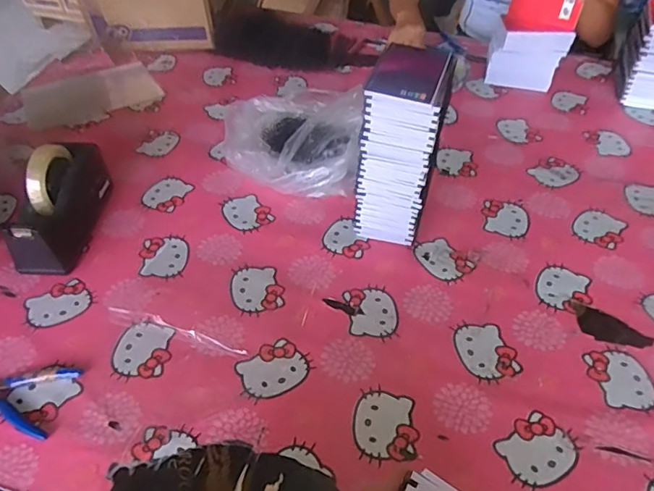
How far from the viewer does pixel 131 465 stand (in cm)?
56.5

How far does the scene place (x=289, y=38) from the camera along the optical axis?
123.7 centimetres

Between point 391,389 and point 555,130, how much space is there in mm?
670

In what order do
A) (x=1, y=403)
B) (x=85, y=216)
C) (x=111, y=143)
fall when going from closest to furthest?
(x=1, y=403), (x=85, y=216), (x=111, y=143)

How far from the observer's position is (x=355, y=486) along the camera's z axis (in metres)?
0.548

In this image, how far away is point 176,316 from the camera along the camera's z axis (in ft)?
2.288

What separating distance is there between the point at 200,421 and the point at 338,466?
16.7 cm

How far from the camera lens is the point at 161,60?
3.996 feet

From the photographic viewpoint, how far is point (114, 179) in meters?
0.891

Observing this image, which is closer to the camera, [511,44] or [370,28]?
[511,44]

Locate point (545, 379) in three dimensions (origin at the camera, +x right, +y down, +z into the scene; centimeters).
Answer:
(26.9, 16.5, 63.3)

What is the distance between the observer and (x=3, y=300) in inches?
28.25

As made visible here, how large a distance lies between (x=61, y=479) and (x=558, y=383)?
582 millimetres

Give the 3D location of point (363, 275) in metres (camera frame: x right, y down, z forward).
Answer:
(0.053, 0.044, 0.749)

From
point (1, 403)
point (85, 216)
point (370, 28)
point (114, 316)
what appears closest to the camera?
point (1, 403)

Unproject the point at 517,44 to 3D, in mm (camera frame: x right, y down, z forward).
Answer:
(391, -412, 1053)

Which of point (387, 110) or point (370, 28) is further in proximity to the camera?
point (370, 28)

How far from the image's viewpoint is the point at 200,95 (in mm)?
1108

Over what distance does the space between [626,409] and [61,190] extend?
2.671ft

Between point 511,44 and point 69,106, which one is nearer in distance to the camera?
point 511,44

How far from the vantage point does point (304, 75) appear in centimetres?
115.4

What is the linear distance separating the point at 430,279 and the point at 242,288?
0.271 meters

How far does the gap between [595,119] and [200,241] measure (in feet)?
2.690
